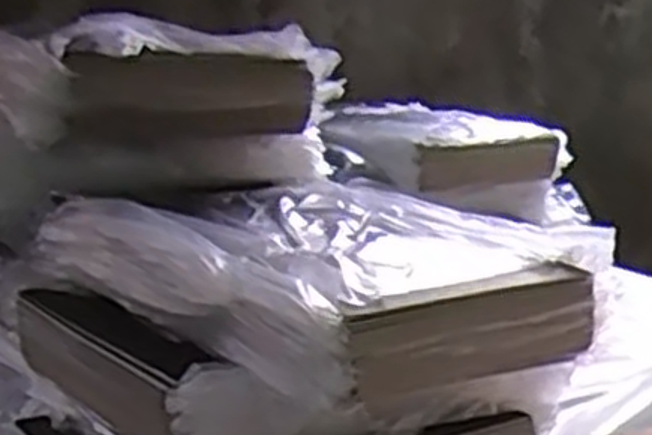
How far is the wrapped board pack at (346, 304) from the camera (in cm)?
87.8
